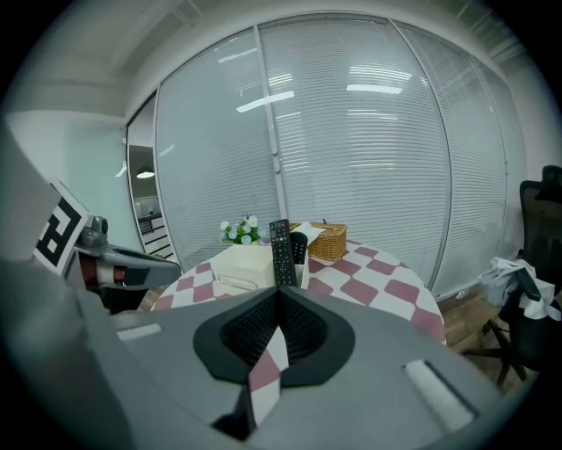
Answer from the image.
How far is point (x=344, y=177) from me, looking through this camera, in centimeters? Point (x=344, y=177) sits about 61.8 cm away.
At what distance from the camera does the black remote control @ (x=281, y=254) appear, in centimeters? Looks like 29.0 cm.
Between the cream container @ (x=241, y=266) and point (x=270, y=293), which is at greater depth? It's the cream container @ (x=241, y=266).
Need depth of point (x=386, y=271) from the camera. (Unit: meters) 0.316 m from the camera.
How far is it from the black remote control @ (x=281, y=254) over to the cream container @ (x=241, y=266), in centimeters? Roughly 9.4 cm.
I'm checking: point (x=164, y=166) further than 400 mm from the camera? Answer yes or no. Yes
